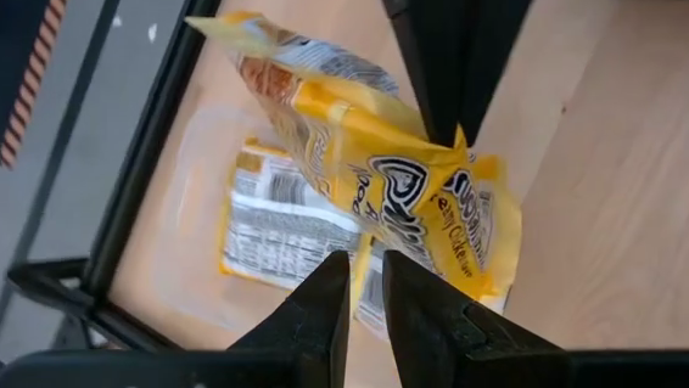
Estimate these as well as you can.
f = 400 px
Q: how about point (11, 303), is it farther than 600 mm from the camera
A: Yes
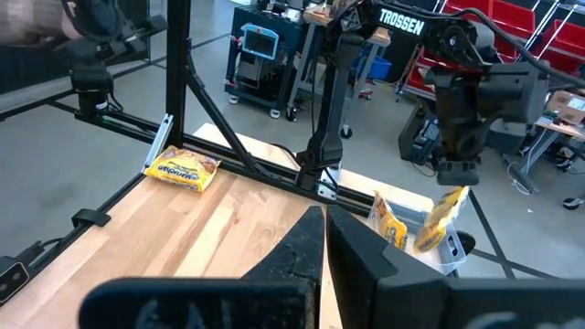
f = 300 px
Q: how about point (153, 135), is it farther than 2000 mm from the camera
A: No
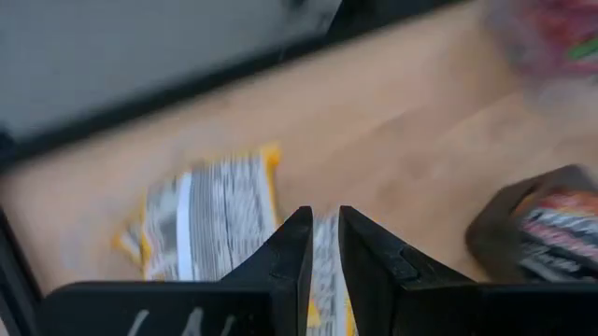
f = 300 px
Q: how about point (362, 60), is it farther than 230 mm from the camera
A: Yes
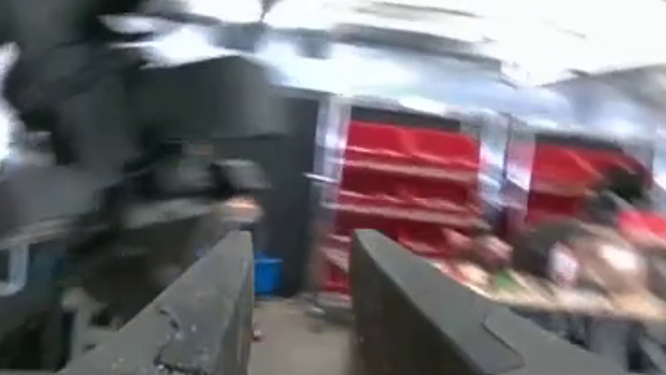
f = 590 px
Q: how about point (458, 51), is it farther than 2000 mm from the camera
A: Yes
